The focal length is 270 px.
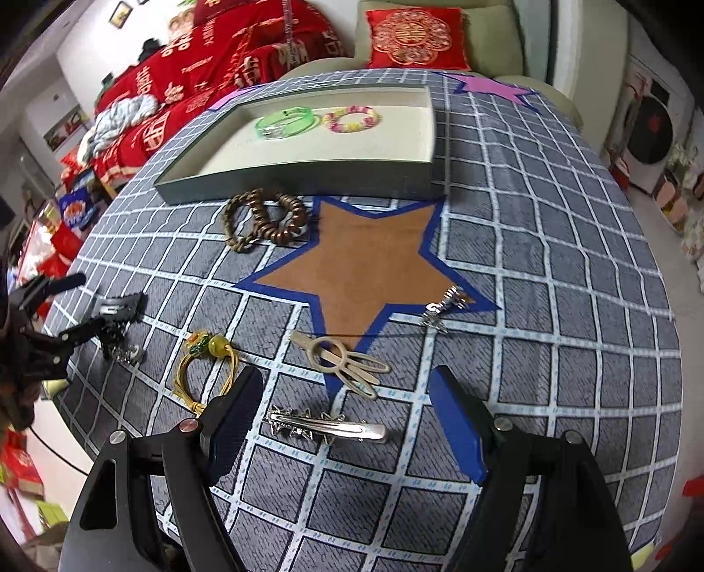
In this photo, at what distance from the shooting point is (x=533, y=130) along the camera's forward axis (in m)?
0.24

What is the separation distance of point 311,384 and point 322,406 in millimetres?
14

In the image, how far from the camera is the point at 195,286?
18.5 cm

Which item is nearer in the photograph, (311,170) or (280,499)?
(280,499)

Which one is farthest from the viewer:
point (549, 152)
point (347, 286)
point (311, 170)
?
point (549, 152)

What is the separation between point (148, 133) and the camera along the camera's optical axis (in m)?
1.03

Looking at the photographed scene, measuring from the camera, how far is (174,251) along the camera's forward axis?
213 millimetres

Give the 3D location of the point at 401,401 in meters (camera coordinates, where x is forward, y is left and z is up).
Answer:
(0.127, -0.028, -0.050)

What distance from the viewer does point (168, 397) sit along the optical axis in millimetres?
145

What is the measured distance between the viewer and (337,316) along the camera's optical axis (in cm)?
15.5

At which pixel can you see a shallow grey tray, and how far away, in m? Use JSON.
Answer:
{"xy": [307, 177], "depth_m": 0.194}

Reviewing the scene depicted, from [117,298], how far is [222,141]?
0.26 m

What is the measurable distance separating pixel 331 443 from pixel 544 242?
193mm

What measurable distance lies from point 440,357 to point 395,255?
0.232ft

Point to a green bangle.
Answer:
(286,122)

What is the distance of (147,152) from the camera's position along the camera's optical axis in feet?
3.66

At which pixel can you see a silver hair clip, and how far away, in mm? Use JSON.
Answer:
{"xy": [325, 428], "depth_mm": 122}

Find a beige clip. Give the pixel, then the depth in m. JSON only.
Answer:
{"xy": [343, 360], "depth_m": 0.140}

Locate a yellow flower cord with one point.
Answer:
(206, 365)

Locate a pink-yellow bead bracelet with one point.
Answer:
[352,119]

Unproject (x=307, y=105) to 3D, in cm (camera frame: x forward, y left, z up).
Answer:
(31.1, 5.3, 28.0)

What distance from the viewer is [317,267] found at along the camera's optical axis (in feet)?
0.57
